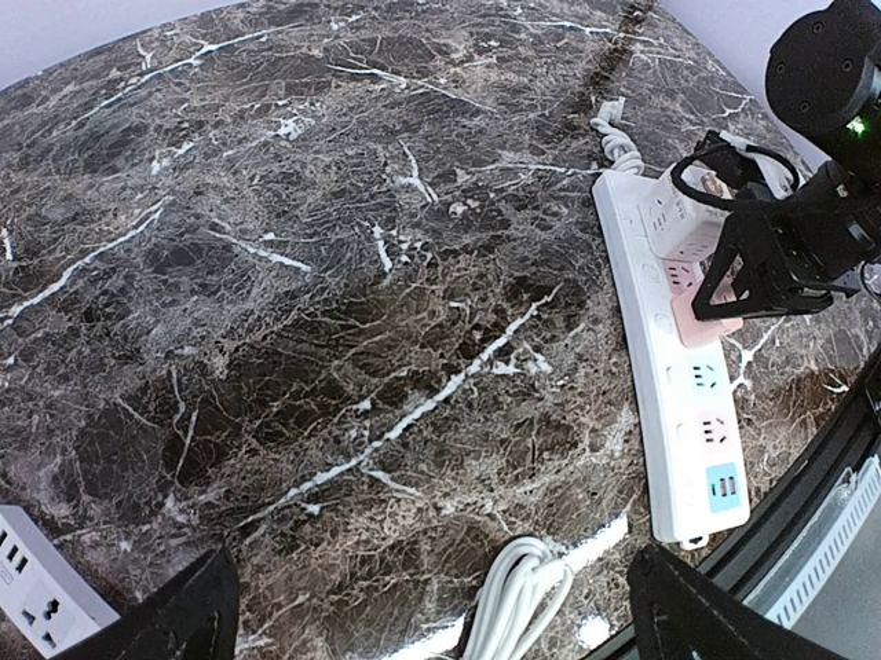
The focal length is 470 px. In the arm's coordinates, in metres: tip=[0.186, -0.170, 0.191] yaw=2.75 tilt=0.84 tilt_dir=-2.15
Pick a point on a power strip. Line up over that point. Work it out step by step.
Power strip: pixel (698, 495)
Where the gripper would land: (375, 543)
Gap right in the image ≈ 0.215 m
Gap up in the image ≈ 0.015 m
Image right, in the arm's axes = (cos(yaw), sin(yaw)) = (cos(2.75), sin(2.75)) = (-0.924, 0.382)
Image up, in the arm's axes = (-sin(yaw), cos(yaw)) = (-0.382, -0.924)
Move = gap right * image right + gap up * image up = 0.215 * (-0.924, 0.382) + 0.015 * (-0.382, -0.924) = (-0.204, 0.068) m
Goal = tip + move = (0.186, -0.170) + (-0.204, 0.068) = (-0.018, -0.102) m
Distance to move = sqrt((-0.204)^2 + 0.068^2) = 0.215 m
Lined up already (within 0.02 m)? 0.215 >= 0.02, so no
